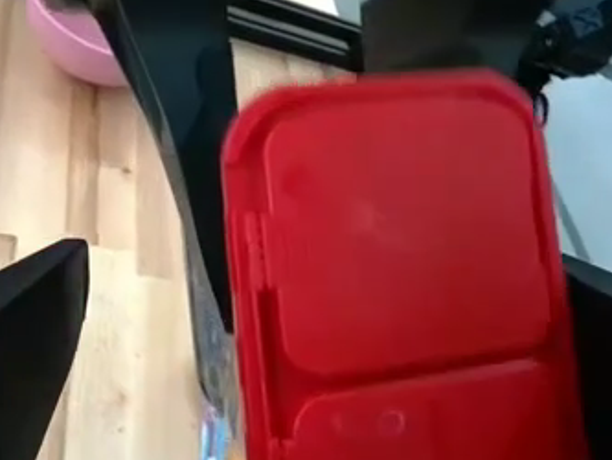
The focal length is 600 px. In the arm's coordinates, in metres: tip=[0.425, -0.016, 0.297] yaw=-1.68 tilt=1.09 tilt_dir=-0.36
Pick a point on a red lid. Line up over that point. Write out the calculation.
Red lid: at (405, 346)
Spot straight below the gripper: (299, 262)
Offset right in the image ≈ 0.000 m
Offset up in the image ≈ -0.025 m
Image right, in the arm's axes = (cos(yaw), sin(yaw)) = (cos(-1.68), sin(-1.68)) = (-0.109, -0.994)
Image up, in the arm's axes = (-sin(yaw), cos(yaw)) = (0.994, -0.109)
Move = offset right × image right + offset up × image up = 0.000 × (-0.109, -0.994) + (-0.025) × (0.994, -0.109) = (-0.025, 0.003) m
Goal = tip + move = (0.425, -0.016) + (-0.025, 0.003) = (0.400, -0.013) m
Distance to move = √((-0.025)² + 0.003²) = 0.025 m
Already lined up (within 0.02 m)? 0.025 ≥ 0.02, so no
